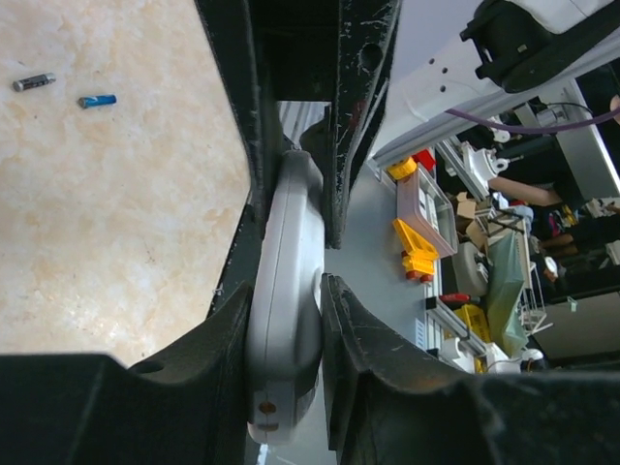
distance from the surface at x=423, y=330 to the surface at x=567, y=326 is roughly 367 cm
The distance between the camera and the surface at x=567, y=326 comes out to 385 cm.
Along the camera's viewing axis, the surface at x=62, y=408 is 3 cm out.
Going straight from the surface at x=63, y=348 to the surface at x=344, y=85 covers 35 cm.
Seen from the camera, the surface at x=344, y=85 lies at a depth of 15 cm.
The surface at x=588, y=312 is at a depth of 374 cm.
Given the surface at x=63, y=348 and the surface at x=110, y=414, the farther one from the lens is the surface at x=63, y=348.
Along the camera's viewing axis, the surface at x=423, y=330 is 90 cm out.
